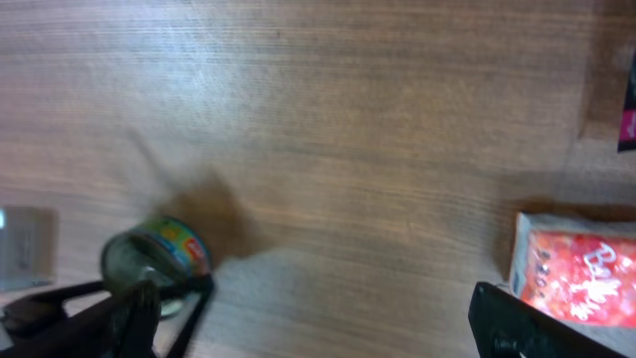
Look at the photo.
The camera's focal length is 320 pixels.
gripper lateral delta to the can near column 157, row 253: left 10.7 centimeters
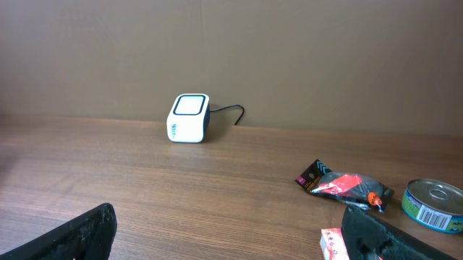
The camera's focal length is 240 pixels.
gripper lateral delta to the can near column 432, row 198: right 28.3 centimeters
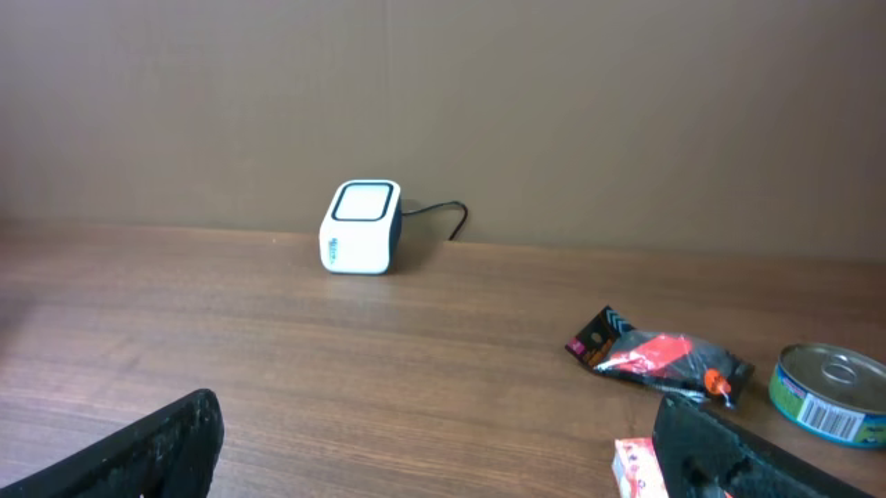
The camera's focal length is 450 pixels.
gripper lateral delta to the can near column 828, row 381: right 28.3 centimeters
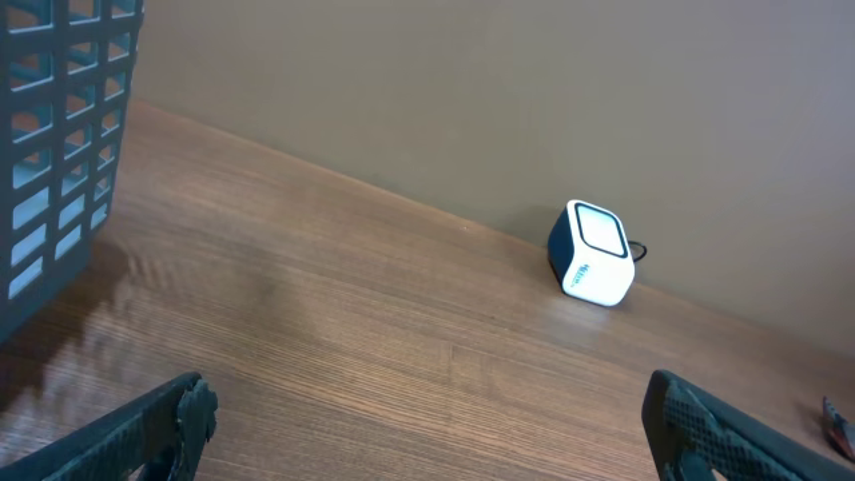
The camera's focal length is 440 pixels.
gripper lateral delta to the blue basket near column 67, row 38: left 15.7 centimeters
